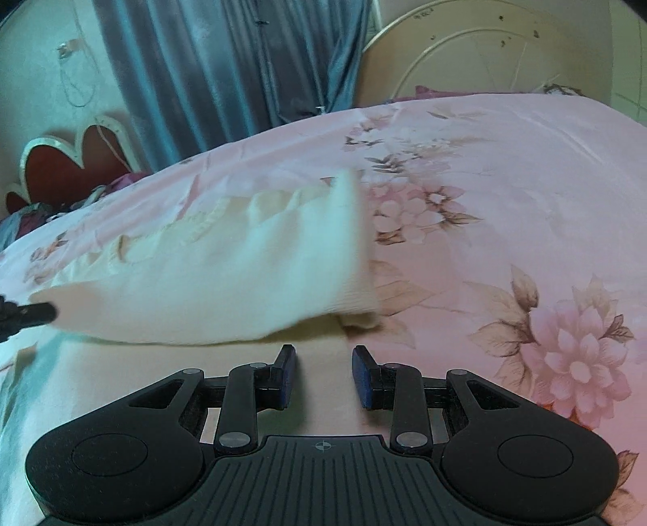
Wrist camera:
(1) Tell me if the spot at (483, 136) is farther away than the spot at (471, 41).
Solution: no
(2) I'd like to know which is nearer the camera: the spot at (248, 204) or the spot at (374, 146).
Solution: the spot at (248, 204)
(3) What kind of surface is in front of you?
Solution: A bed with a pink floral sheet
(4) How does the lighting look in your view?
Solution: Soft and fairly dim indoors
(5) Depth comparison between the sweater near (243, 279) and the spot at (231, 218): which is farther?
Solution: the spot at (231, 218)
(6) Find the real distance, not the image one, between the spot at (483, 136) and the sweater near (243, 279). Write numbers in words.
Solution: thirty-four centimetres
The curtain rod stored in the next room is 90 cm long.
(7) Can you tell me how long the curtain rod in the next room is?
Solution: 90 cm
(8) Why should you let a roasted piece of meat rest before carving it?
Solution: Resting helps the meat hold on to its juices when it is cut.
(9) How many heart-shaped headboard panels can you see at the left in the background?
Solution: Two
